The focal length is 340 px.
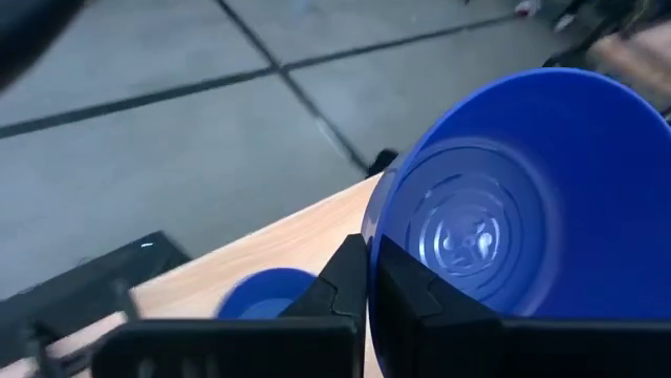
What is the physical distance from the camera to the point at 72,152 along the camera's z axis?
1.30 m

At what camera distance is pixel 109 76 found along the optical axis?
154.1 cm

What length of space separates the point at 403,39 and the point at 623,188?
2.63 m

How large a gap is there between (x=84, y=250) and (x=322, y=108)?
3.965 feet

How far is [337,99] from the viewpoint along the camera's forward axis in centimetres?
189.0

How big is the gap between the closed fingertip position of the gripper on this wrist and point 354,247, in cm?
1.7

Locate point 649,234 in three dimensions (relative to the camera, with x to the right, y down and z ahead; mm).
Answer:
(117, 16, 126)

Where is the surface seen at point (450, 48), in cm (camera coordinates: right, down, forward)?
(87.4, -111.4, 262.1)

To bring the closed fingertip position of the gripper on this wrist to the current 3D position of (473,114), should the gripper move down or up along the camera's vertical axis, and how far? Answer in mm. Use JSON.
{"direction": "up", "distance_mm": 48}

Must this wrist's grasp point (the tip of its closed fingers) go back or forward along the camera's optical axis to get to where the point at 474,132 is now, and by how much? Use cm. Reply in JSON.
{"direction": "forward", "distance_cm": 2.2}

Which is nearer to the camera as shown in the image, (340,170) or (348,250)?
(348,250)

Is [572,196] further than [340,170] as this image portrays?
No

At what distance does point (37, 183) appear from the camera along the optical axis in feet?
3.93

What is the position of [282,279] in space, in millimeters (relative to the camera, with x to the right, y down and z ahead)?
(-50, 78, 305)

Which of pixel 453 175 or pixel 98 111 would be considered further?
pixel 98 111

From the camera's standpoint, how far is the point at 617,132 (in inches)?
4.82

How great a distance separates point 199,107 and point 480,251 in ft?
5.48

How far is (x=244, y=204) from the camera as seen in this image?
4.440 feet

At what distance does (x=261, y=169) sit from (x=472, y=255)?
139.2cm

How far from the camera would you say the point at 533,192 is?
0.474ft

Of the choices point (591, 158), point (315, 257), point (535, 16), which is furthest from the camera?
point (535, 16)

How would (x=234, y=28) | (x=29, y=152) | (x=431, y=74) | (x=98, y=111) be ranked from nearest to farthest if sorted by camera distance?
(x=29, y=152) < (x=98, y=111) < (x=234, y=28) < (x=431, y=74)

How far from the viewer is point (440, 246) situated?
14.0 cm

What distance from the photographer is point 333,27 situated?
2.29 metres

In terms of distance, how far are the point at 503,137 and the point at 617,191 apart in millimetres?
49

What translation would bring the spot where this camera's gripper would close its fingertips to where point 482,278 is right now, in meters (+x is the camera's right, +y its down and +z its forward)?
(0.051, 0.017, 0.034)

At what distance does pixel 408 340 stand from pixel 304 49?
218.2cm
